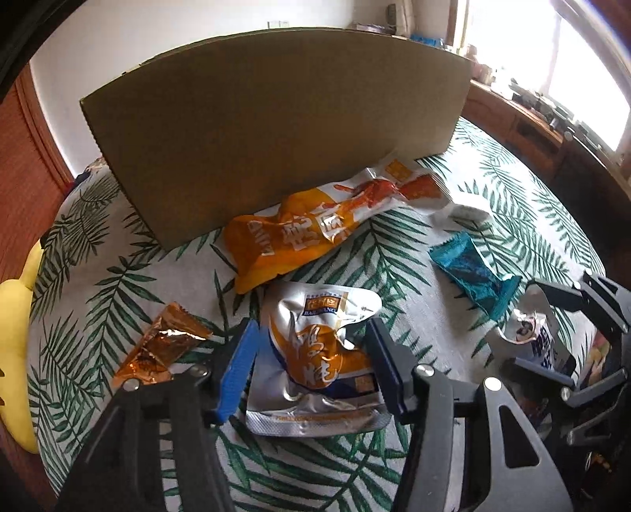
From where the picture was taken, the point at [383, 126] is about 161 mm away.
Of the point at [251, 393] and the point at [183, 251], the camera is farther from the point at [183, 251].
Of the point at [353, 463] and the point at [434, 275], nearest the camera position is the point at [353, 463].
